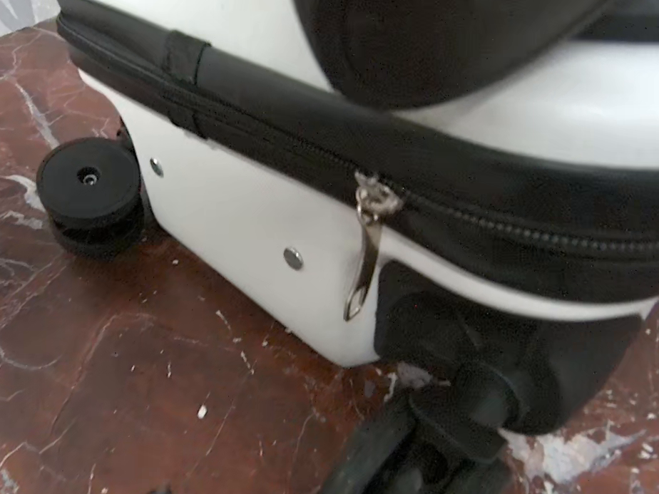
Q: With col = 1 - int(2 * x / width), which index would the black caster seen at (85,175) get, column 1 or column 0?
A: column 1
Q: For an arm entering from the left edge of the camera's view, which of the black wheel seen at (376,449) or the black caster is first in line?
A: the black caster
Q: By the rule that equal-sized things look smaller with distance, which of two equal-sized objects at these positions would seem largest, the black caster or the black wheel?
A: the black wheel
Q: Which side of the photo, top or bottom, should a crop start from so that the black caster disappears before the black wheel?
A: top
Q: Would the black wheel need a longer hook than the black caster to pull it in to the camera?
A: no
